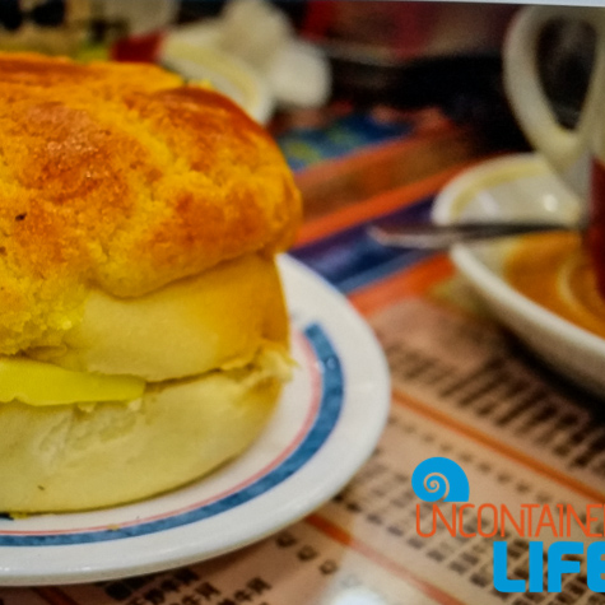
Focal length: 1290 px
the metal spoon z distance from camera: 0.374 m
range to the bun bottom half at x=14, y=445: 0.247 m
